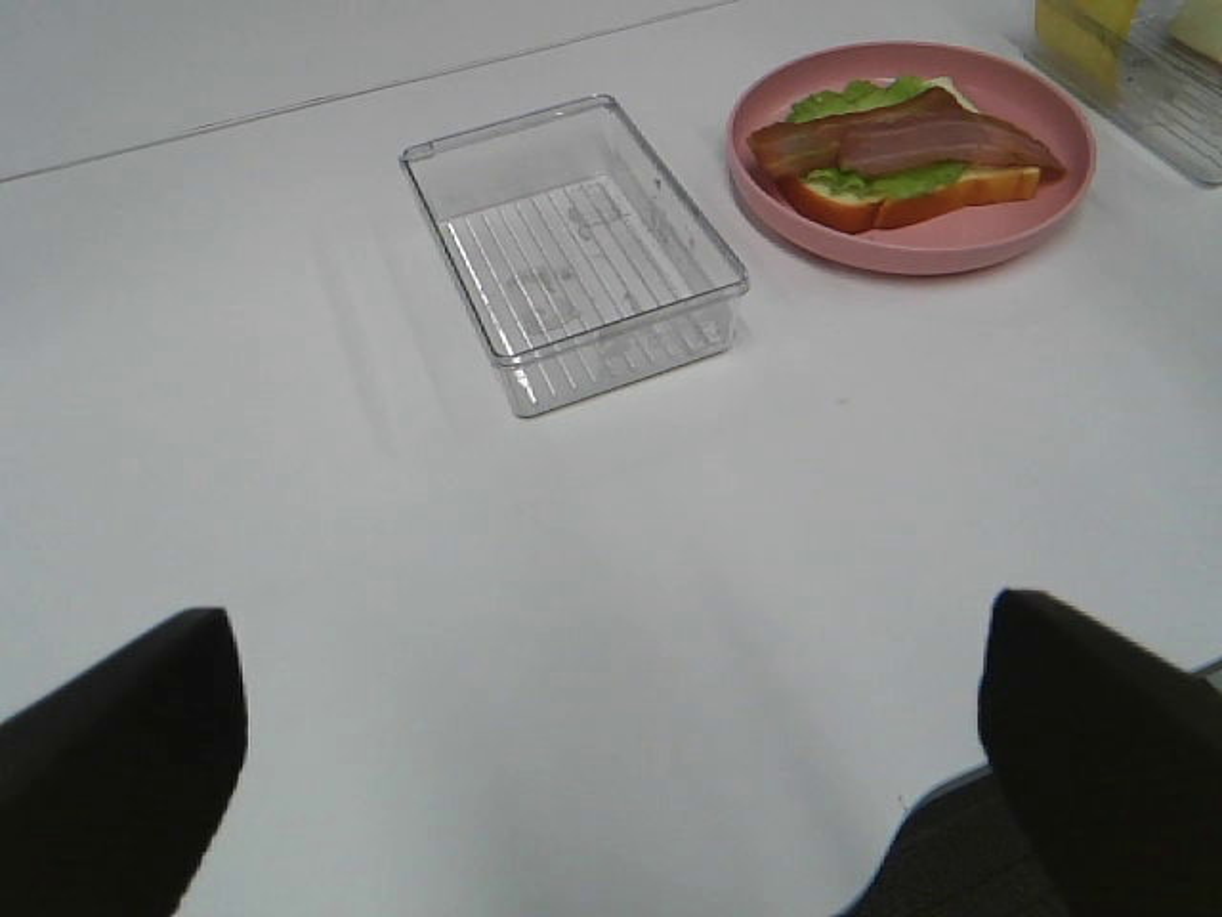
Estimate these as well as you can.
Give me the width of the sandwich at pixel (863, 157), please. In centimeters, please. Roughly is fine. about 14 cm
